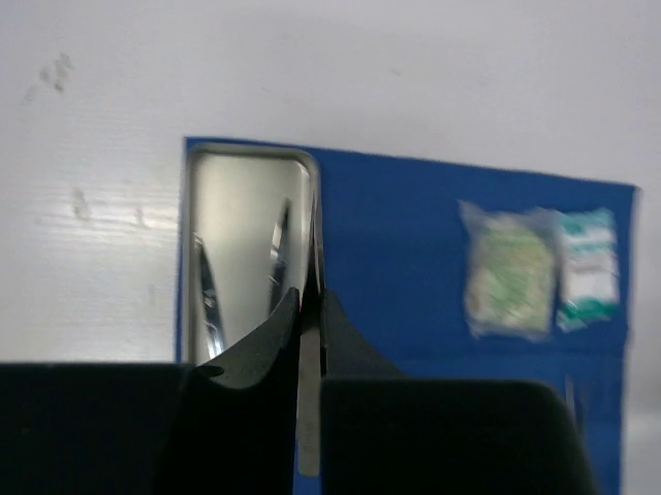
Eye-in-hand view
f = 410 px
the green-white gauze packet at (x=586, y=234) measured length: 10.4 cm
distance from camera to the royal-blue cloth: 32.9 cm
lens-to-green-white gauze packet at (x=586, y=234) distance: 35.3 cm
